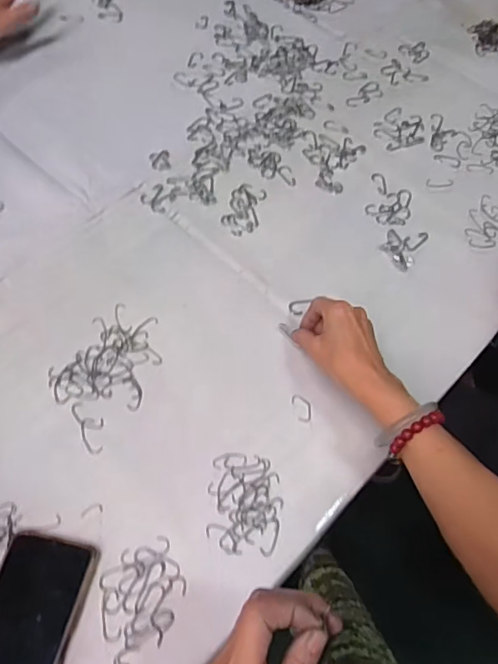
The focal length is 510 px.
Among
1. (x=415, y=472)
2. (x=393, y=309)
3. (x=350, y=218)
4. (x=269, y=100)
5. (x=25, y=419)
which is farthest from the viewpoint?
(x=269, y=100)

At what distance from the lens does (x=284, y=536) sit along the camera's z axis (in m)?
0.469

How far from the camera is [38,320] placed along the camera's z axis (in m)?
0.590

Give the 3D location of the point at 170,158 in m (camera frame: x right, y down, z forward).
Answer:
(-0.104, -0.230, 0.710)

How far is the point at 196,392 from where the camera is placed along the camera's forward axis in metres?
0.544

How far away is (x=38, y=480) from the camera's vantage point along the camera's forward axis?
50.1 cm

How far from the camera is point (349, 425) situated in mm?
514

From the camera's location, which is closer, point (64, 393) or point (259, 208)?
point (64, 393)

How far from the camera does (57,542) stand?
1.527 feet

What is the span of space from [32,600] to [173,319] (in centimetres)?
30.3

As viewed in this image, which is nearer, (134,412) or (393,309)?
(134,412)

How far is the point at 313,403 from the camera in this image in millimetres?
532

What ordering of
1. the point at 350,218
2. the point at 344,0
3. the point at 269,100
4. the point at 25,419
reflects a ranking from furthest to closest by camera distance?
the point at 344,0, the point at 269,100, the point at 350,218, the point at 25,419

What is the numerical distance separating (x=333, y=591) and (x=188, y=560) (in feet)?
1.909

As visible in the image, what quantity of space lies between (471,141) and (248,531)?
604 mm

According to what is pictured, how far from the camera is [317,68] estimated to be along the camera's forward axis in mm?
798

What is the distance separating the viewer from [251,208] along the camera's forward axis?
2.181 feet

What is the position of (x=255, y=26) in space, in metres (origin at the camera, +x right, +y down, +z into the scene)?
(0.012, -0.484, 0.848)

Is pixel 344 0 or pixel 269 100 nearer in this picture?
pixel 269 100

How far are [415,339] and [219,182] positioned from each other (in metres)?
0.325

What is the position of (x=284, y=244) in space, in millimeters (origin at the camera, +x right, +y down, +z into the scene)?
(45, -105, 634)

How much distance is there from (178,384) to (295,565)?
21.6 centimetres

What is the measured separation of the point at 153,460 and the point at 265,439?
0.372ft
